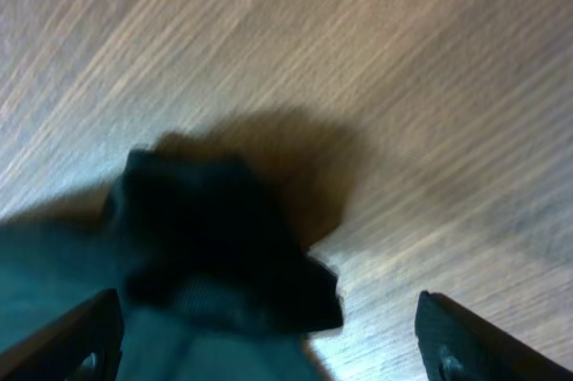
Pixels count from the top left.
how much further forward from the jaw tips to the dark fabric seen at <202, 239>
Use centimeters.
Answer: 4.6
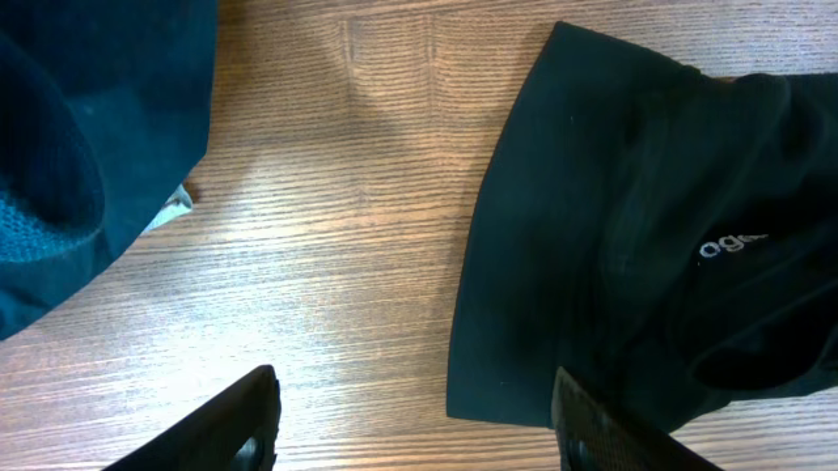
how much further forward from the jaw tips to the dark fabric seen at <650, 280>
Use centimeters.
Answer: 10.6
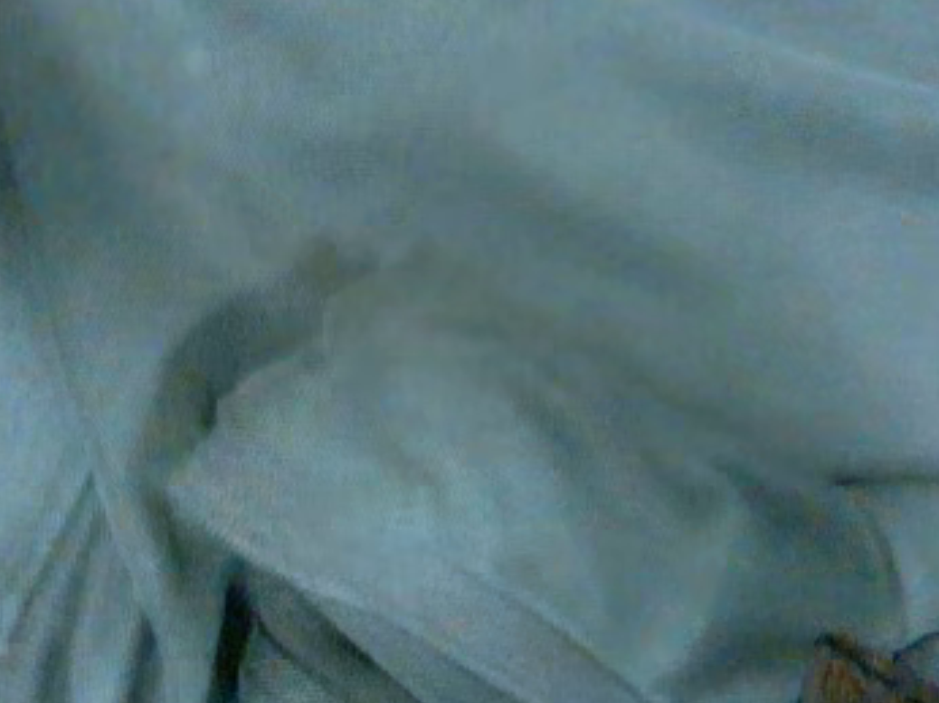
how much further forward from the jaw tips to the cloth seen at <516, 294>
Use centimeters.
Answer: 9.8
